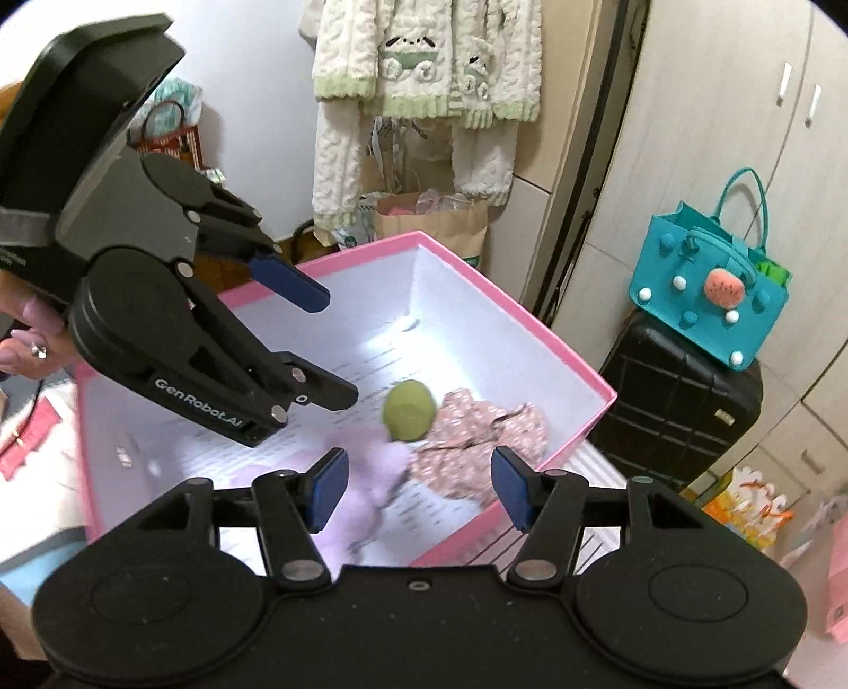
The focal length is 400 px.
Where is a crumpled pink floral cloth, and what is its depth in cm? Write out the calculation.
Pixel: (477, 451)
Edge pixels: (469, 499), (490, 402)
Apparent size = sqrt((490 - 469)**2 + (499 - 402)**2) = 99 px
Real size ~ 6.9 cm
Distance from the camera = focal length * real size / apparent size = 400 * 6.9 / 99 = 27.9 cm
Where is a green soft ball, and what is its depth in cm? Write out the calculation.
Pixel: (409, 409)
Edge pixels: (404, 442), (414, 380)
Apparent size = sqrt((414 - 404)**2 + (442 - 380)**2) = 63 px
Real size ~ 4.9 cm
Distance from the camera = focal length * real size / apparent size = 400 * 4.9 / 63 = 31.1 cm
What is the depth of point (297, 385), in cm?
15.9
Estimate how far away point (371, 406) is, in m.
0.326
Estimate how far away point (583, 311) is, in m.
1.004
